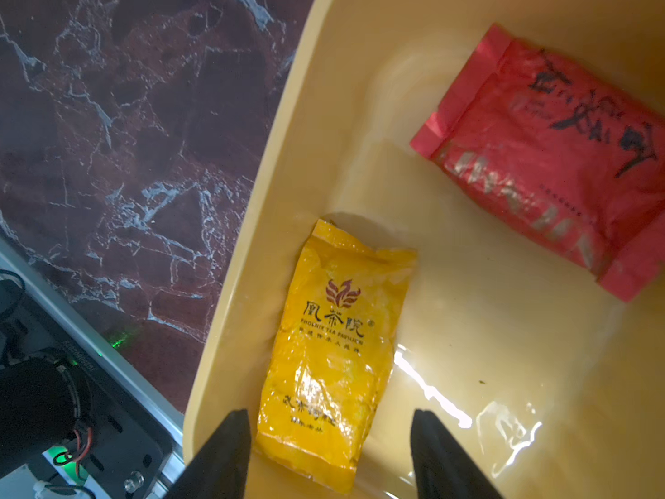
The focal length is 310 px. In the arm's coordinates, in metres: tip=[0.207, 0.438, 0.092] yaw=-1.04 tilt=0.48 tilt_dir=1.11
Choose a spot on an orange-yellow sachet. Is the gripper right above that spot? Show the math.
Orange-yellow sachet: at (335, 356)
Spot straight below the gripper: (357, 366)
Offset right in the picture ≈ -0.010 m
Offset up in the picture ≈ 0.004 m
Picture right, in the arm's axes = (cos(yaw), sin(yaw)) = (cos(-1.04), sin(-1.04)) = (0.506, -0.862)
Picture up, in the arm's axes = (-sin(yaw), cos(yaw)) = (0.862, 0.506)
Move = offset right × picture right + offset up × picture up = -0.010 × (0.506, -0.862) + 0.004 × (0.862, 0.506) = (-0.002, 0.011) m
Target = tip + move = (0.207, 0.438) + (-0.002, 0.011) = (0.205, 0.449) m
Distance to move = √((-0.002)² + 0.011²) = 0.011 m
Lined up (within 0.02 m)? 0.011 < 0.02, so yes
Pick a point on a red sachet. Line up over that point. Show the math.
Red sachet: at (579, 158)
Spot straight below the gripper: (357, 366)
Offset right in the picture ≈ 0.078 m
Offset up in the picture ≈ 0.081 m
Picture right, in the arm's axes = (cos(yaw), sin(yaw)) = (cos(-1.04), sin(-1.04)) = (0.506, -0.862)
Picture up, in the arm's axes = (-sin(yaw), cos(yaw)) = (0.862, 0.506)
Move = offset right × picture right + offset up × picture up = 0.078 × (0.506, -0.862) + 0.081 × (0.862, 0.506) = (0.109, -0.026) m
Target = tip + move = (0.207, 0.438) + (0.109, -0.026) = (0.316, 0.412) m
Distance to move = √(0.109² + (-0.026)²) = 0.112 m
Lined up before moving (within 0.02 m)? 0.112 ≥ 0.02, so no
